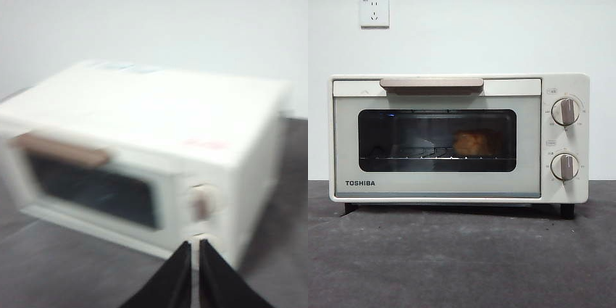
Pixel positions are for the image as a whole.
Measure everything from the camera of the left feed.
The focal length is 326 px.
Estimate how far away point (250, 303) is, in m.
0.079
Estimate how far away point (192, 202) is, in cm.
34.8
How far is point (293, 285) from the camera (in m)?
0.430
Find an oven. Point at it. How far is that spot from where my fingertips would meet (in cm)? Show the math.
Where the fingertips would meet: at (196, 251), depth: about 12.3 cm
Oven: at (137, 159), depth: about 36.3 cm
Forward = object depth - fingertip depth = 36.3 - 12.3 = 24.0 cm
Right of the fingertips: about -6.4 cm
Down from the fingertips: about -4.4 cm
Straight-line distance = sqrt(forward^2 + right^2 + down^2) = sqrt(24.0^2 + (-6.4)^2 + (-4.4)^2) = 25.2 cm
